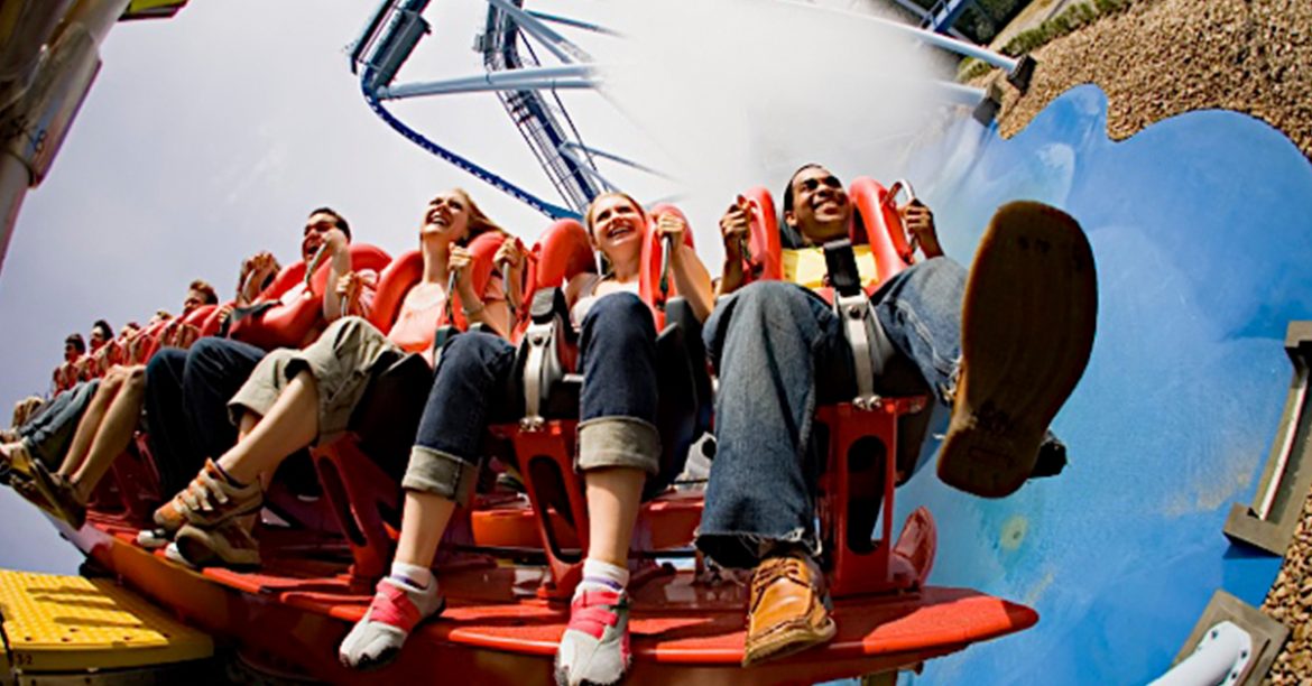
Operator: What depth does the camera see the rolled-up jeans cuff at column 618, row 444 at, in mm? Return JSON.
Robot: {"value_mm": 1902}
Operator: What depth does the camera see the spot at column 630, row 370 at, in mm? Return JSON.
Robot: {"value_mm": 1982}
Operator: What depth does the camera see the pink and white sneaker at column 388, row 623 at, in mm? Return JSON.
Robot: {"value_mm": 1843}
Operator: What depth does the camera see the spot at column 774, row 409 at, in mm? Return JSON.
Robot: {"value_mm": 1846}
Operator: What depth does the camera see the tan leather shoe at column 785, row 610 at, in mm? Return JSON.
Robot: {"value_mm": 1613}
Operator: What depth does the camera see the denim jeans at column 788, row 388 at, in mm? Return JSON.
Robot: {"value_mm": 1889}
